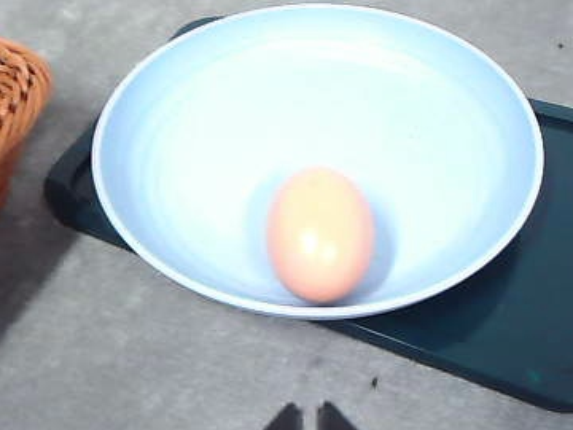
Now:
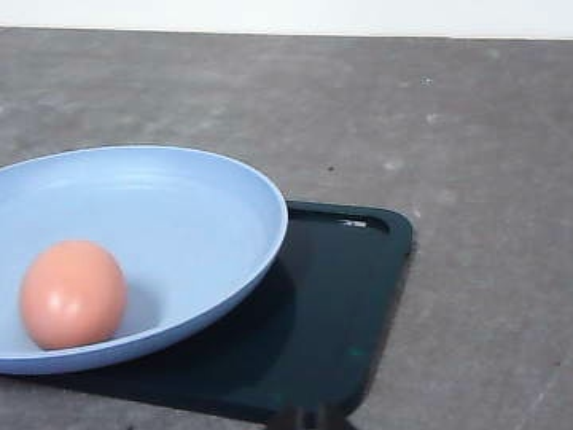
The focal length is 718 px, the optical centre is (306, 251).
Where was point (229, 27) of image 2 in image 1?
out of view
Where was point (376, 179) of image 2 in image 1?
out of view
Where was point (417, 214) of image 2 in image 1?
out of view
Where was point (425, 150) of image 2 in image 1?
out of view
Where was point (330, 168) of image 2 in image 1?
[559, 44]
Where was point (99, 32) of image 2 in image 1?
out of view
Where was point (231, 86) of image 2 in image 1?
out of view
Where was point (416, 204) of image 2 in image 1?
out of view
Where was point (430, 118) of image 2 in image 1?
out of view
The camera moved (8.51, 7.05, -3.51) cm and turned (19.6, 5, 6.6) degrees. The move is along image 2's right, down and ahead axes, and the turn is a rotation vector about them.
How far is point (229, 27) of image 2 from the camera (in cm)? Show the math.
Same point in image 1: out of view, so can't triangulate
Depth by eye ≈ 74.3 cm
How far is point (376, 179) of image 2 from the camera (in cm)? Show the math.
Same point in image 1: out of view, so can't triangulate
Depth by eye ≈ 45.9 cm
